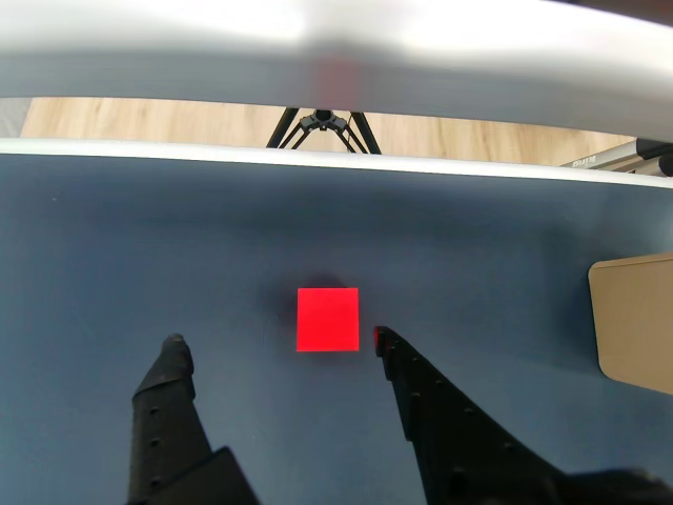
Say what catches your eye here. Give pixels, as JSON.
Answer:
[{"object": "red cube", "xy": [327, 318]}, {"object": "table", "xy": [127, 242]}]

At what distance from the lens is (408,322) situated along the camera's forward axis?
22.0cm
